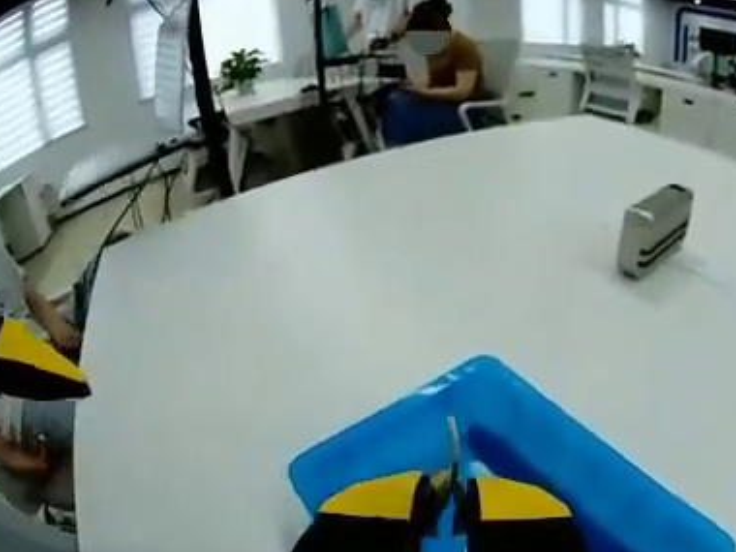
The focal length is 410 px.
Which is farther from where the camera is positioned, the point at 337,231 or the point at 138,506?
the point at 337,231

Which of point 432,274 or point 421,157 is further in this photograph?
point 421,157

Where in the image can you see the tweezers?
(454,450)

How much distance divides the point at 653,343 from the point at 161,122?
866 mm

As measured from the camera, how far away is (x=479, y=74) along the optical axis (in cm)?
183.0

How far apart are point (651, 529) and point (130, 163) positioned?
0.757 meters

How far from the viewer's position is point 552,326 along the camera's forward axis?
0.961 ft

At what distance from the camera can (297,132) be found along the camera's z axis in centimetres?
251.5

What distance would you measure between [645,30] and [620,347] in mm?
7291

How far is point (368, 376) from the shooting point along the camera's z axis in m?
0.281

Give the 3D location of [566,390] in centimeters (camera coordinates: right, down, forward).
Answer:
(12.9, 7.7, 24.0)

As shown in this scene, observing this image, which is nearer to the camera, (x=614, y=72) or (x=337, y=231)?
(x=337, y=231)

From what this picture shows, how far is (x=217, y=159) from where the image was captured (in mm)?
804

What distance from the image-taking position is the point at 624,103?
2.136 m

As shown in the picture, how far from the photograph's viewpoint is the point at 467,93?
1.824 metres

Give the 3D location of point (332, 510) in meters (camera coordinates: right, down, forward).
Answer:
(-0.010, 0.051, 0.079)

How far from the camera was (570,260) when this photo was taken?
0.365 m

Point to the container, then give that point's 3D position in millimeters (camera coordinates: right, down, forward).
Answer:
(591,498), at (103, 110, 155)

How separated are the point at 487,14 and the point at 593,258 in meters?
3.830
